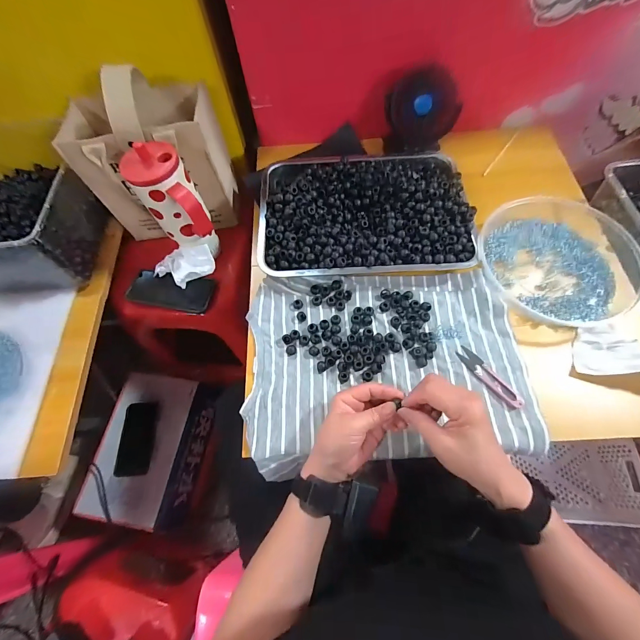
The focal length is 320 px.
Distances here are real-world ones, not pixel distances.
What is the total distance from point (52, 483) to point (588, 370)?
1.166m

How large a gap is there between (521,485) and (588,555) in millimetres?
76

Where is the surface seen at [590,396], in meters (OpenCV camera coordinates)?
(0.365, 0.103, 0.428)

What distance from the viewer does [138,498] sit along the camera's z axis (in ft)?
2.319

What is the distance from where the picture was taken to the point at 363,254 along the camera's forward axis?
480 millimetres

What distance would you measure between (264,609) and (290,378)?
249 mm

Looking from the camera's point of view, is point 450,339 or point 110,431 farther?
point 110,431

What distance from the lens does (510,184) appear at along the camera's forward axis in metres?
0.586

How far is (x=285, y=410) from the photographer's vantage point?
1.434ft

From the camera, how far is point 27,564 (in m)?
0.612

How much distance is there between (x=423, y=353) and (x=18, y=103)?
141.7cm

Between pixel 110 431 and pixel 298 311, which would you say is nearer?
pixel 298 311

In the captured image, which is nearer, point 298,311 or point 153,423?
point 298,311

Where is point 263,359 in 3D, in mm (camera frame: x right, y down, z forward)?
(-83, 58, 468)

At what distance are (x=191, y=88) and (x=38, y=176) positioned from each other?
0.349m

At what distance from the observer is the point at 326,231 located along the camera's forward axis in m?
0.490

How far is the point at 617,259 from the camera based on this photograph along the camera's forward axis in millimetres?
504

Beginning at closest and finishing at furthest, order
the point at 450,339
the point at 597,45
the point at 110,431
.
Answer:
the point at 450,339 → the point at 597,45 → the point at 110,431

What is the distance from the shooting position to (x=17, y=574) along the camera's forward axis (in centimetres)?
59.4

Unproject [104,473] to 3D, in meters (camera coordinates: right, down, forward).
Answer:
(-0.496, 0.353, 0.730)

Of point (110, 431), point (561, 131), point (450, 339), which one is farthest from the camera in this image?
point (110, 431)

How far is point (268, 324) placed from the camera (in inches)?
19.40

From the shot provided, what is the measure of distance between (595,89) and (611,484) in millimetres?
898
